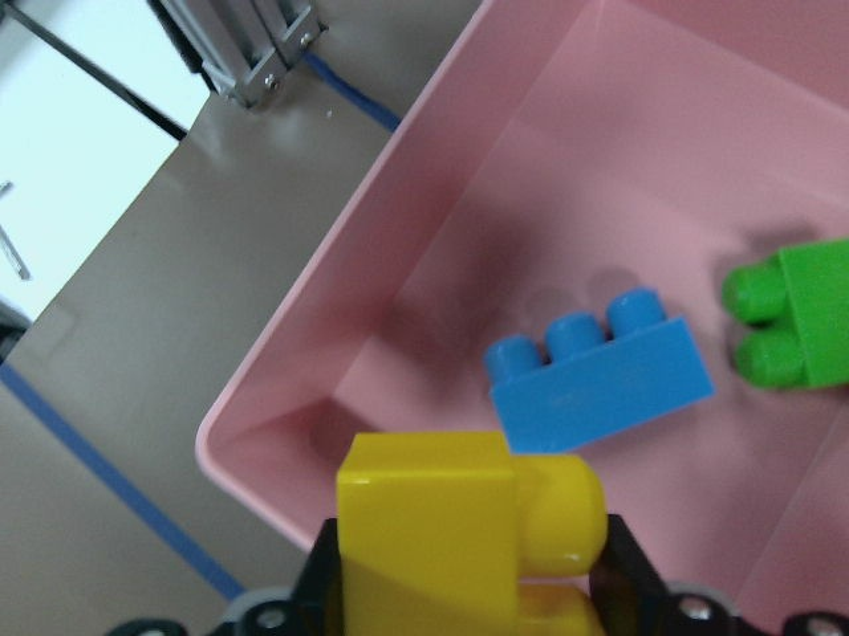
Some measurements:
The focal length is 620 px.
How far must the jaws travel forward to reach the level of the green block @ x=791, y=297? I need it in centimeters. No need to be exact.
It's 13 centimeters.
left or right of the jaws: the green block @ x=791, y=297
The answer is right.
